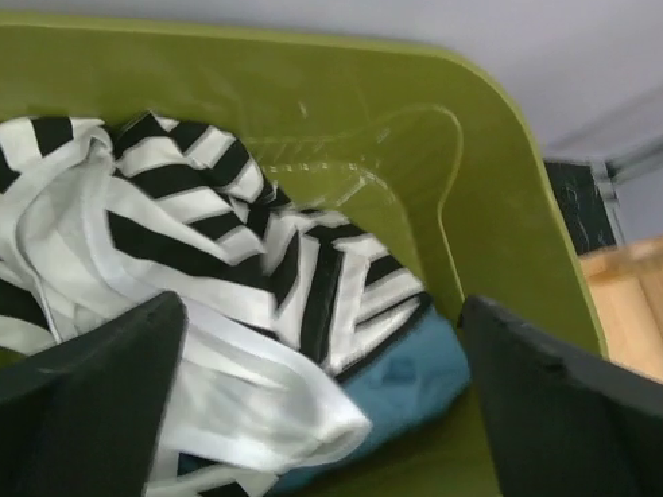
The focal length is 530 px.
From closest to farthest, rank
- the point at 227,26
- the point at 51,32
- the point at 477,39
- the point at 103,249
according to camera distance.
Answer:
the point at 51,32
the point at 103,249
the point at 227,26
the point at 477,39

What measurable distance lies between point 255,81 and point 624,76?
0.35m

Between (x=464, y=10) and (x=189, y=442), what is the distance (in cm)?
30.1

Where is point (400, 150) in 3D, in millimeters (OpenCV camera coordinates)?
(57, -81, 433)

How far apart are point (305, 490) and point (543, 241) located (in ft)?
0.76

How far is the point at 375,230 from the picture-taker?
46.7 cm

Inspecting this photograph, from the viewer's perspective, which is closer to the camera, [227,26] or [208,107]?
[227,26]

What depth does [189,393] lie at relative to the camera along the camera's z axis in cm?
27.1

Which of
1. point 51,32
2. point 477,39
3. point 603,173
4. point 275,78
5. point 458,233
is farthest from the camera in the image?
point 603,173

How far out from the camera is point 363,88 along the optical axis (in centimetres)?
36.2

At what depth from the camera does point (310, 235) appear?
0.36 meters

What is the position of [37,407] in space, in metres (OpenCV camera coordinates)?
(-0.043, 0.023, 0.076)

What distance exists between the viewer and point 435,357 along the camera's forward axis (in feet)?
1.29

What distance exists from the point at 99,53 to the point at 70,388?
224 mm

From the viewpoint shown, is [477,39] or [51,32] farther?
[477,39]

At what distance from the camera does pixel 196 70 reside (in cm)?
29.4

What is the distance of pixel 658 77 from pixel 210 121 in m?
0.42

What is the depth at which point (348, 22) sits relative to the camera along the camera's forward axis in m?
0.32

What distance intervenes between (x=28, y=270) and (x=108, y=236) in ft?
0.14

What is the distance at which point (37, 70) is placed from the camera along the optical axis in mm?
257

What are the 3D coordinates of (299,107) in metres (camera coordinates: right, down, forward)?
(-0.022, -0.099, 0.365)

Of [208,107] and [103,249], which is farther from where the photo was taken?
[208,107]

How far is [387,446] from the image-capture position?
0.39m
